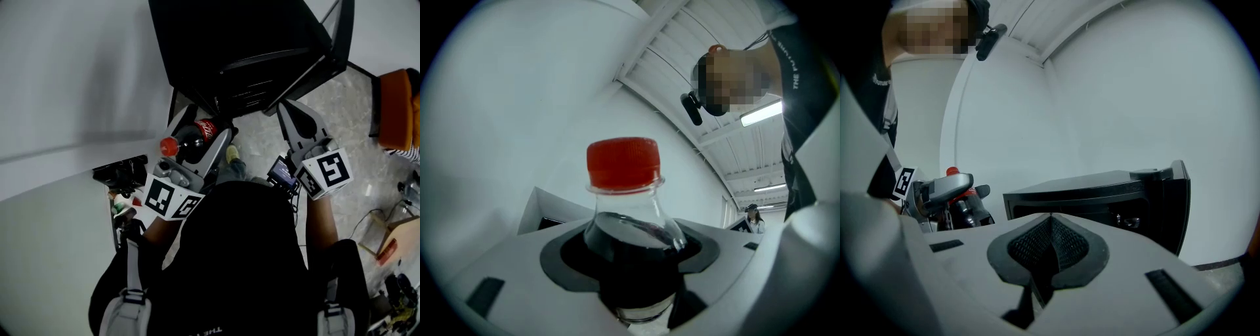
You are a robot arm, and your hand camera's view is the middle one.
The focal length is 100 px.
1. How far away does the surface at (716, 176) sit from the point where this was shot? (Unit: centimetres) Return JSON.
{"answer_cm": 233.0}
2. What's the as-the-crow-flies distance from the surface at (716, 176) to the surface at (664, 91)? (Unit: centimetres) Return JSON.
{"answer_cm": 263.3}
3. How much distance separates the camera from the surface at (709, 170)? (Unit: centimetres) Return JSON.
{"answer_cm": 214.4}
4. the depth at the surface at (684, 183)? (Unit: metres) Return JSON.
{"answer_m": 1.490}
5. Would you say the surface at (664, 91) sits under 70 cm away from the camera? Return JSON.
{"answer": false}
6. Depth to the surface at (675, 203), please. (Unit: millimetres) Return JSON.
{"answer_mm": 1311}
